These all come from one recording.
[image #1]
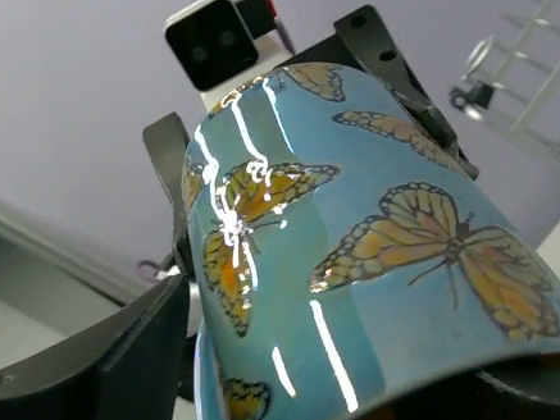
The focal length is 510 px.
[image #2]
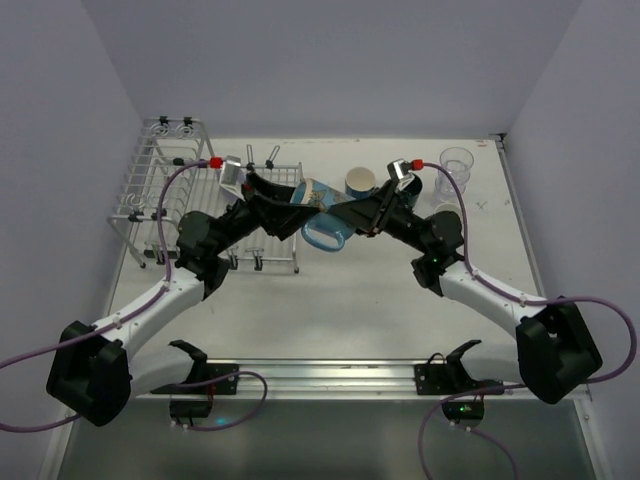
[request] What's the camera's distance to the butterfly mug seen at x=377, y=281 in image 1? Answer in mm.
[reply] 91
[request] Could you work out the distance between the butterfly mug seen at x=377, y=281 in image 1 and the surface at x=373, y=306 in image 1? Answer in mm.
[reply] 5
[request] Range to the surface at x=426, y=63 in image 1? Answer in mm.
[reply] 665
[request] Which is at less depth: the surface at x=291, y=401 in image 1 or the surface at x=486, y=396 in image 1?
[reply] surface at x=486, y=396 in image 1
